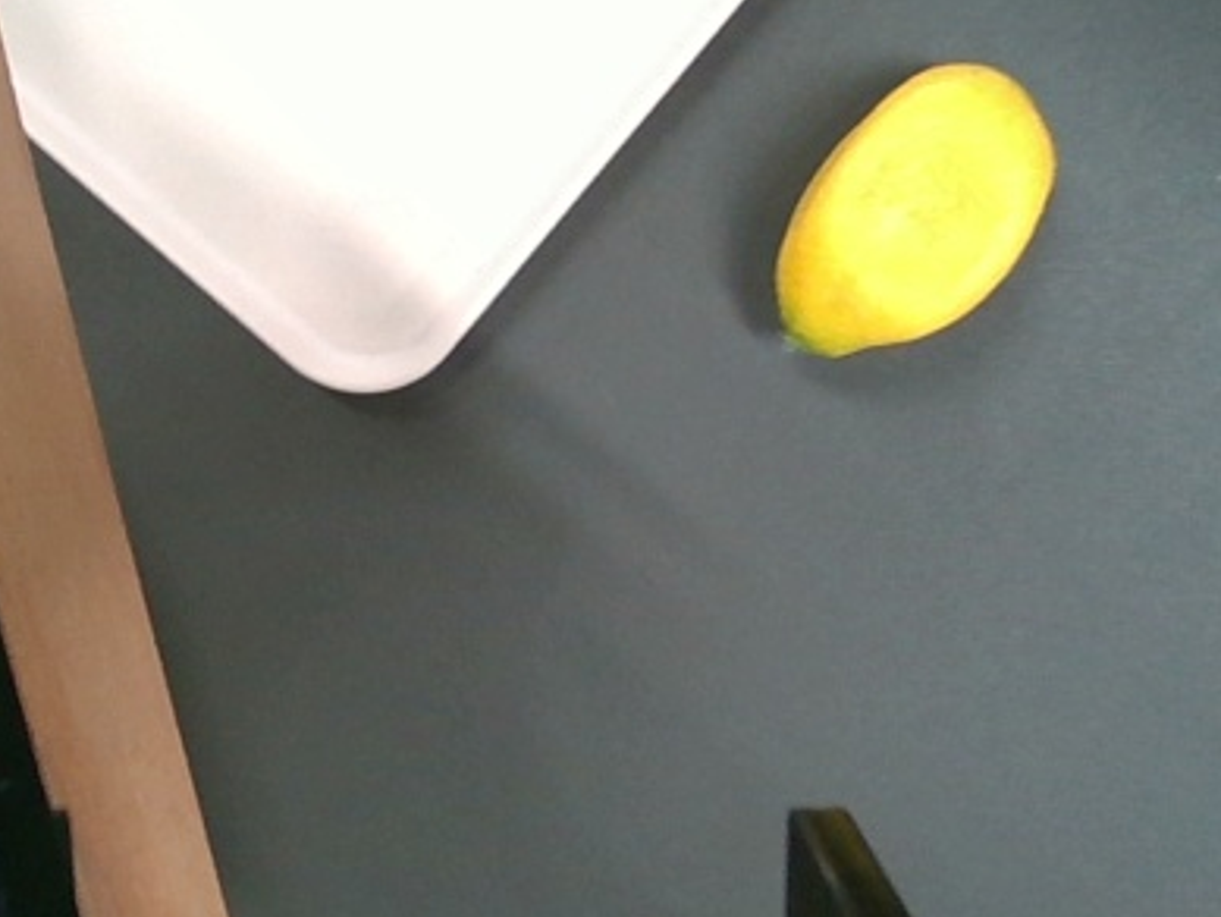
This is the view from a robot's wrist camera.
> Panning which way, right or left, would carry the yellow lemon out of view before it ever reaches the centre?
left
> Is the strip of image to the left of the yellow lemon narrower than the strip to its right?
no
